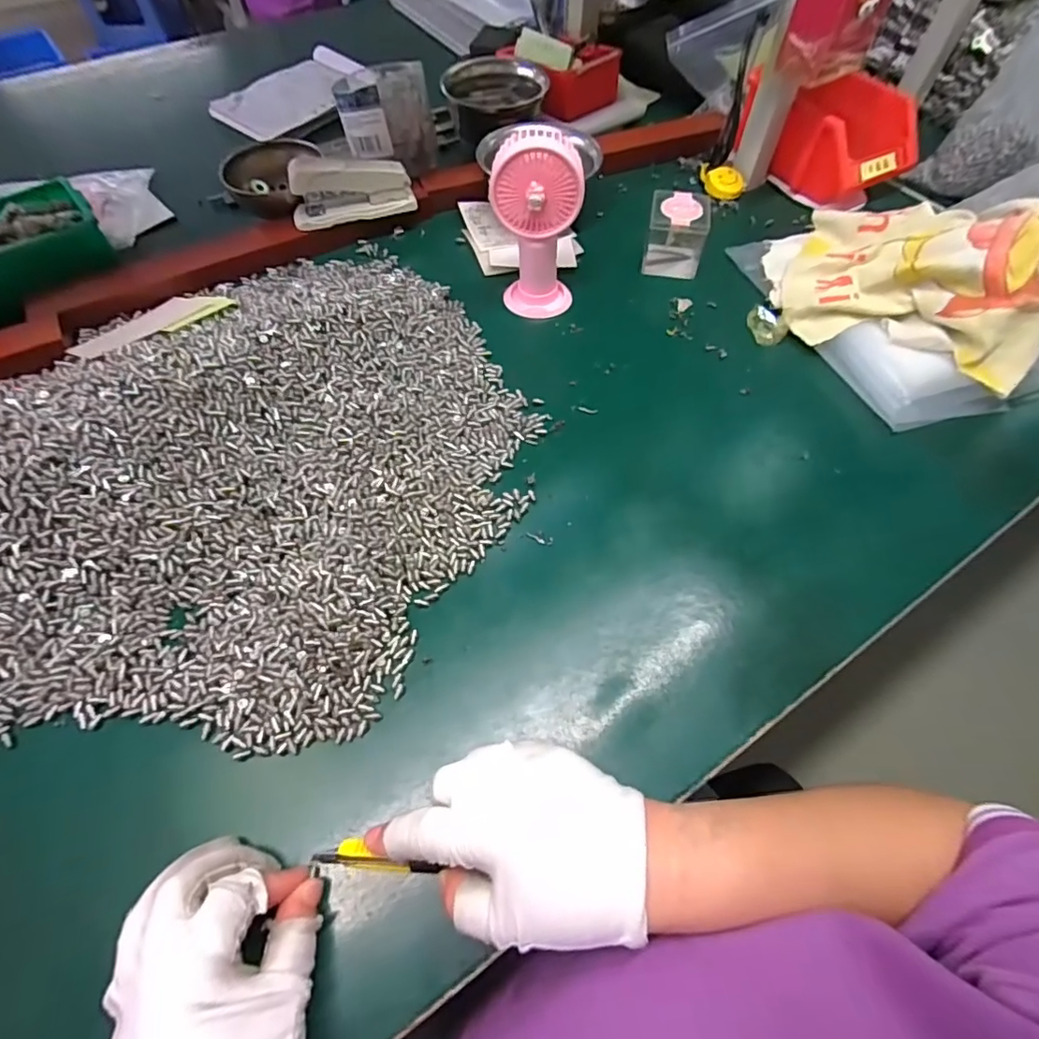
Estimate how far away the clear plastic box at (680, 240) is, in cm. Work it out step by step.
Edge pixels: (685, 191), (670, 278)
Actual size: about 9.0 cm
Size in pixels = sqrt((685 - 670)^2 + (278 - 191)^2) = 88 px
Focal length: about 530 px
Distance from the camera = focal length * actual size / size in pixels = 530 * 9.0 / 88 = 54.2 cm
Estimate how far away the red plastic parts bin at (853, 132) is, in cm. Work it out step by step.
Edge pixels: (773, 153), (919, 153)
Actual size: about 16.0 cm
Size in pixels = 919 - 773 = 146 px
Distance from the camera = focal length * actual size / size in pixels = 530 * 16.0 / 146 = 58.1 cm
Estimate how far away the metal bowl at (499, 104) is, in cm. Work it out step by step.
Edge pixels: (451, 119), (546, 75)
Actual size: about 12.8 cm
Size in pixels = sqrt((546 - 451)^2 + (119 - 75)^2) = 105 px
Distance from the camera = focal length * actual size / size in pixels = 530 * 12.8 / 105 = 64.6 cm
